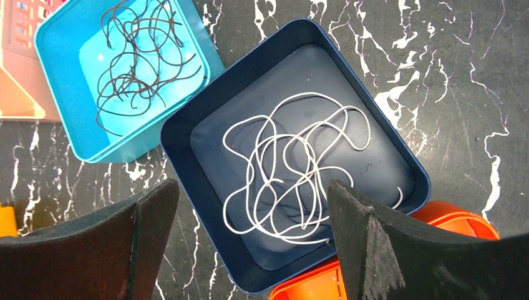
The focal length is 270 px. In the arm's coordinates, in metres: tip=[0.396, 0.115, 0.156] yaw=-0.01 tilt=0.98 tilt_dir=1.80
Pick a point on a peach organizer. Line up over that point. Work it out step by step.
Peach organizer: at (39, 112)
Spot straight below the gripper: (298, 178)
Offset right in the picture ≈ -0.331 m
Offset up in the picture ≈ 0.085 m
Picture right, in the arm's axes = (cos(yaw), sin(yaw)) = (cos(-0.01), sin(-0.01)) = (1.000, -0.010)
Picture up, in the arm's axes = (-sin(yaw), cos(yaw)) = (0.010, 1.000)
Move = offset right × picture right + offset up × picture up = -0.331 × (1.000, -0.010) + 0.085 × (0.010, 1.000) = (-0.330, 0.088) m
Goal = tip + move = (0.396, 0.115) + (-0.330, 0.088) = (0.066, 0.203) m
Distance to move = √((-0.330)² + 0.088²) = 0.342 m
Lined up to begin with (within 0.02 m)? 0.342 ≥ 0.02, so no
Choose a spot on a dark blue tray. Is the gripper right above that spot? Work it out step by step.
Dark blue tray: at (296, 64)
Spot straight below the gripper: (298, 178)
Offset right in the picture ≈ 0.000 m
Offset up in the picture ≈ 0.119 m
Picture right, in the arm's axes = (cos(yaw), sin(yaw)) = (cos(-0.01), sin(-0.01)) = (1.000, -0.010)
Picture up, in the arm's axes = (-sin(yaw), cos(yaw)) = (0.010, 1.000)
Move = offset right × picture right + offset up × picture up = 0.000 × (1.000, -0.010) + 0.119 × (0.010, 1.000) = (0.001, 0.119) m
Goal = tip + move = (0.396, 0.115) + (0.001, 0.119) = (0.397, 0.234) m
Distance to move = √(0.001² + 0.119²) = 0.119 m
Lined up (within 0.02 m)? 0.119 ≥ 0.02, so no
